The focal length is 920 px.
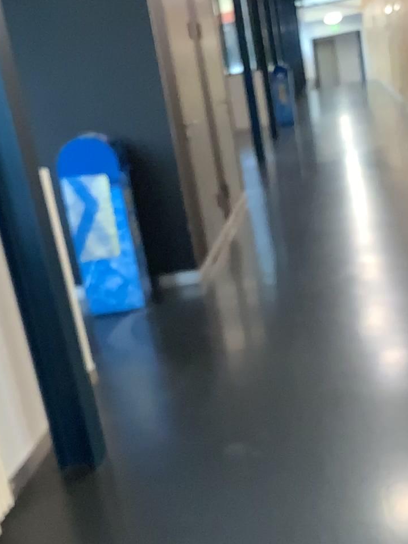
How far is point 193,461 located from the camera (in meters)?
3.44

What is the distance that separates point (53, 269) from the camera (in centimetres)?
344

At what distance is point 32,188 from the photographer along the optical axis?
3.39 m

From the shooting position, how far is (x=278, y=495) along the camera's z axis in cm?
304

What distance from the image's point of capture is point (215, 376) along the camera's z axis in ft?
14.2

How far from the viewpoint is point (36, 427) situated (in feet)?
11.9

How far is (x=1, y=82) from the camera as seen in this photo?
324 cm

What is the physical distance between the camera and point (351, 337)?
453cm

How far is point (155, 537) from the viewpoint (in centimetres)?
291
